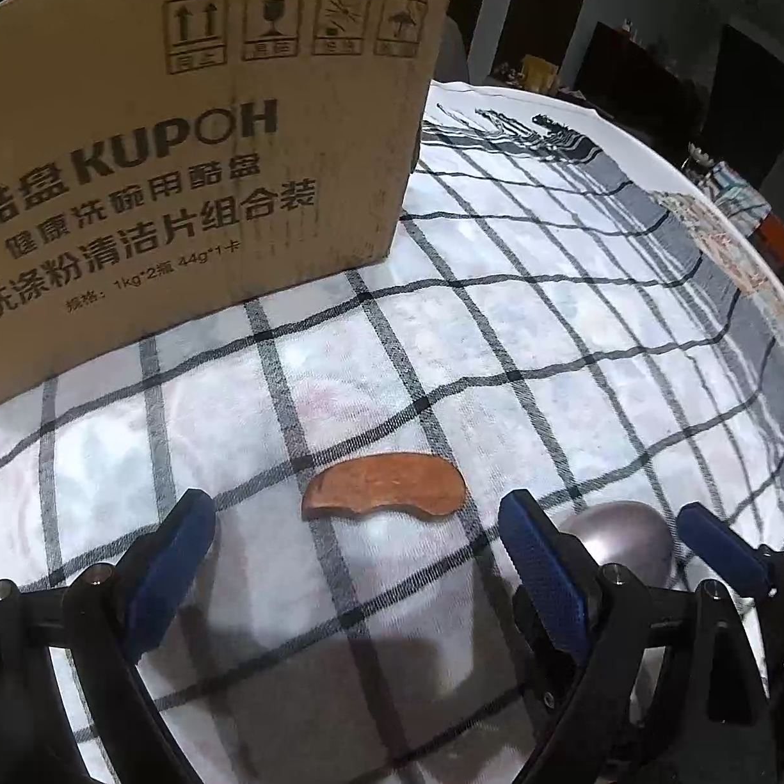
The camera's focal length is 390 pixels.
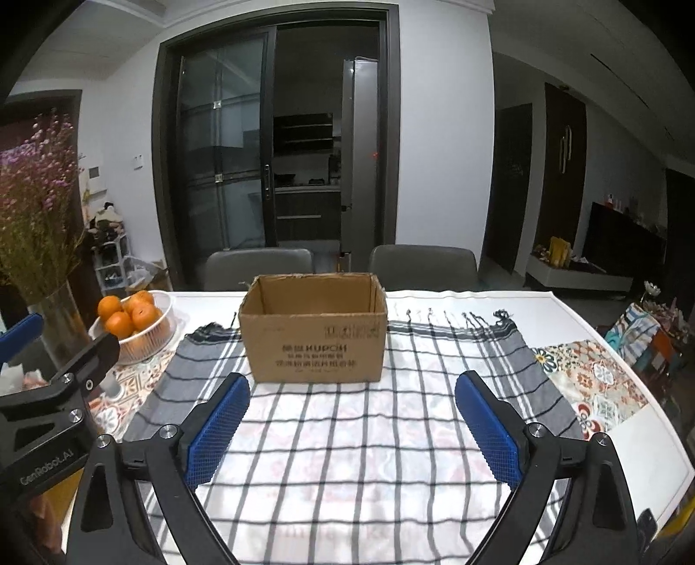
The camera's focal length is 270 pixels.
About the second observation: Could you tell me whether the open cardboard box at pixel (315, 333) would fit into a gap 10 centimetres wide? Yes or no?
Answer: No
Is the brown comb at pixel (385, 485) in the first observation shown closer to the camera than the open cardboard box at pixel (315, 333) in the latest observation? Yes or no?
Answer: Yes
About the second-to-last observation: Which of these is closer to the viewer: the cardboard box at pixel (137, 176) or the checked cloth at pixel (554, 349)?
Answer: The cardboard box
